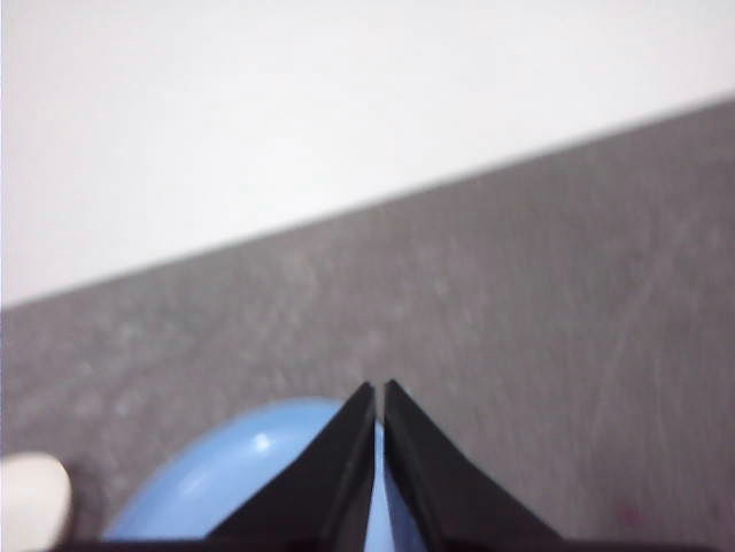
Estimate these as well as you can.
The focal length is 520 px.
To find the blue plate at x=254, y=472 in a copy of this photo rotated 180 degrees, should you look on the left or right?
right

If this photo were cut into a left photo and a right photo, which one, right or left, would the blue plate at x=254, y=472 mostly be missing from?
right

